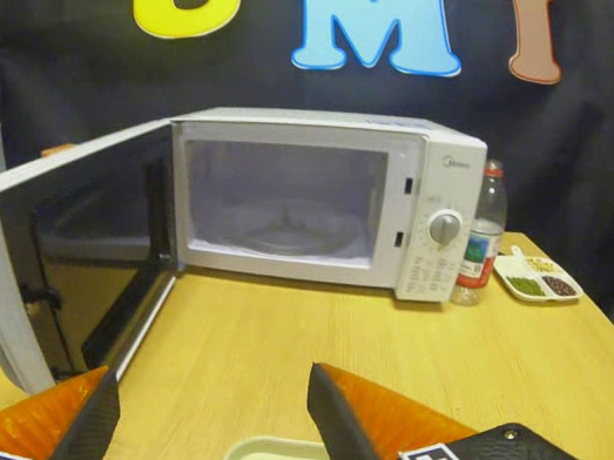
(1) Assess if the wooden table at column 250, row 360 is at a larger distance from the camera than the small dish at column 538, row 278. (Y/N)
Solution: N
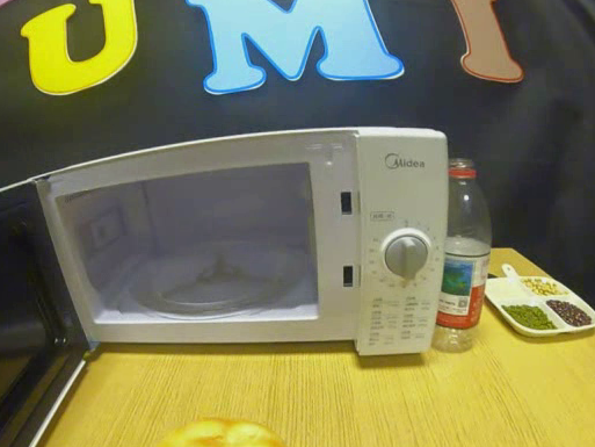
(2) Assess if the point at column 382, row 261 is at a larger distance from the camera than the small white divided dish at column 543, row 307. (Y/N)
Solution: N
